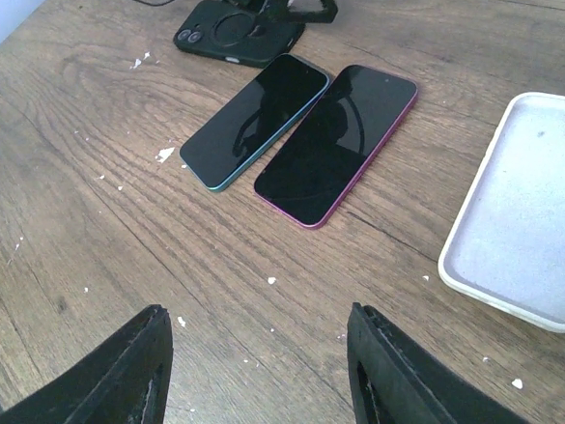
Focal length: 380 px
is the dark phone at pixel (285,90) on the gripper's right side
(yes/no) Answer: yes
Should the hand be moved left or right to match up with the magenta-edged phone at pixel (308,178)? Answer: right
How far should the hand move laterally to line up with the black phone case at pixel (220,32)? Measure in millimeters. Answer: left: 44 millimeters
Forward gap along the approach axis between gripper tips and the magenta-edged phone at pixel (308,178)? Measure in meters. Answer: roughly 0.204 meters
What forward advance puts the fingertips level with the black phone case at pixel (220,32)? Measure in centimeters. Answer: roughly 38.4 centimeters
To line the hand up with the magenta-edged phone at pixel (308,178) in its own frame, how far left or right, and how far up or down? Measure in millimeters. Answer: right: 39 millimeters, then down: 45 millimeters
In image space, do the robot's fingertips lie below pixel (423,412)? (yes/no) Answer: no
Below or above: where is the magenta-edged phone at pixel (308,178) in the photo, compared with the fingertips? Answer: above
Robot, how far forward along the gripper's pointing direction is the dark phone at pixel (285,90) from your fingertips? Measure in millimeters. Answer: roughly 285 millimeters
